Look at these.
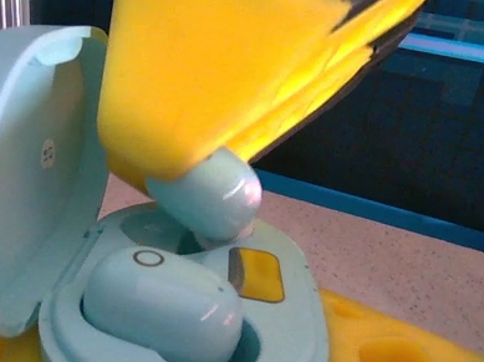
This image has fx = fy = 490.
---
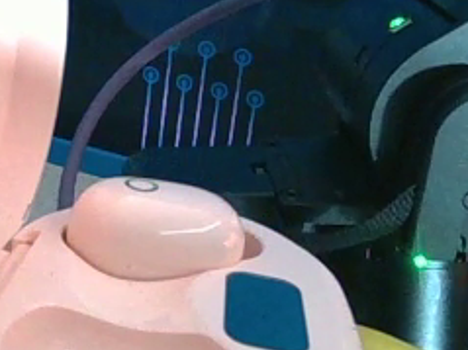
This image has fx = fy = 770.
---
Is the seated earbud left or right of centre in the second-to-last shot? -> Left.
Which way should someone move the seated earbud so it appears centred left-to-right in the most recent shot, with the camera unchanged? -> Right.
